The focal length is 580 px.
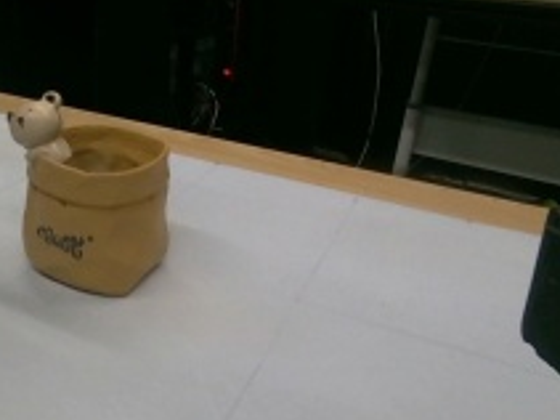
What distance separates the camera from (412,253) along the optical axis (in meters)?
0.392

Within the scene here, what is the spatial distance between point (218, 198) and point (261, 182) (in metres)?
0.046

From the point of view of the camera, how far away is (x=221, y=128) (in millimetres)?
2103

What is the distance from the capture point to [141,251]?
0.312 meters

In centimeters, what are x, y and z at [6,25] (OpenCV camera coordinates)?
(-70.5, -47.9, 139.9)

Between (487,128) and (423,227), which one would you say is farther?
(487,128)

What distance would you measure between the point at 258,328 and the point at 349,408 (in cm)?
6.4

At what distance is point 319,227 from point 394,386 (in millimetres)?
149

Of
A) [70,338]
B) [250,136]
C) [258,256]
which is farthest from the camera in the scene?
[250,136]

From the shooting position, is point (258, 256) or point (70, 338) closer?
point (70, 338)

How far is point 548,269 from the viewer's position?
0.307 ft

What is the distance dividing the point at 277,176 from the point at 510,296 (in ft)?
0.749

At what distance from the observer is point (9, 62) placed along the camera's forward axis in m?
1.440

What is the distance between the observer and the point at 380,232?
16.22 inches

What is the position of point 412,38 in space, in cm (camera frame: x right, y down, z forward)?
(35.8, -47.3, 166.1)

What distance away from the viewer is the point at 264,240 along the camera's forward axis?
0.386 metres

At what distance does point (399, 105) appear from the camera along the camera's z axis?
1741 millimetres

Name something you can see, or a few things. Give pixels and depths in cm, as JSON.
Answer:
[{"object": "tan pot", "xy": [96, 211], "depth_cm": 28.8}]
